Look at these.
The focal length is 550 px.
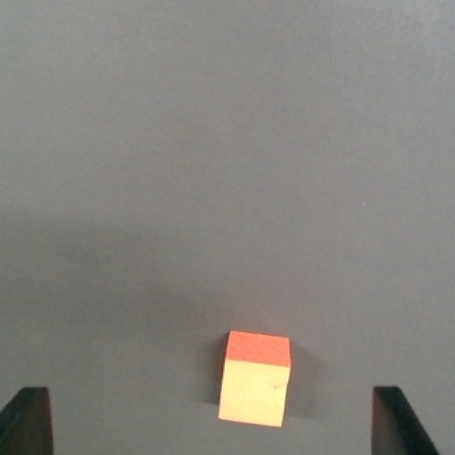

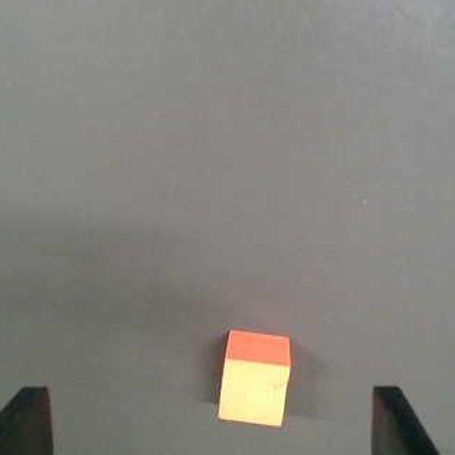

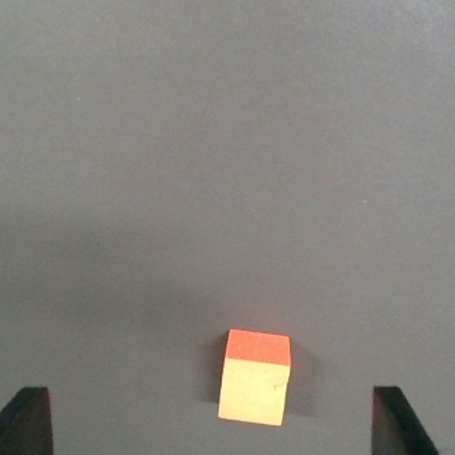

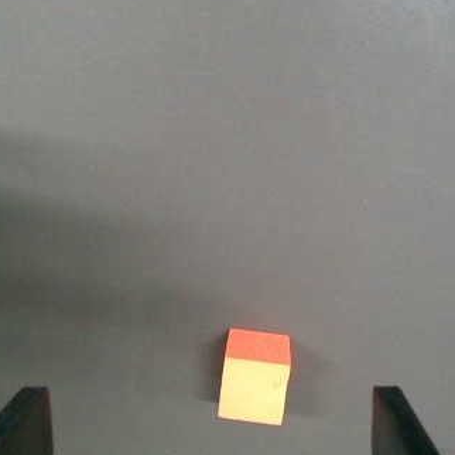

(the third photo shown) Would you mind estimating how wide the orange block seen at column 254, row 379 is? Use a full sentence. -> The span of the orange block seen at column 254, row 379 from edge to edge is 6.0 cm.
